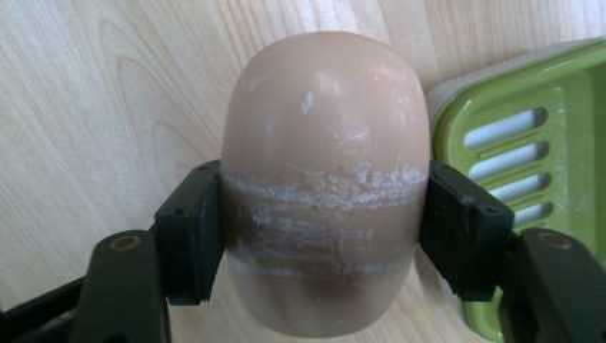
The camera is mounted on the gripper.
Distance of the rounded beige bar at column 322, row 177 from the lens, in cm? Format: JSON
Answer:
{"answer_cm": 7.3}
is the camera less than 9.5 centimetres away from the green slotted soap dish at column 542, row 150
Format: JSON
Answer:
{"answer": false}
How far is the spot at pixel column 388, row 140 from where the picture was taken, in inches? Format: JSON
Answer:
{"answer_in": 2.9}
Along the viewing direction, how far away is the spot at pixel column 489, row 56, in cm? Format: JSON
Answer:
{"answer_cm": 14.5}
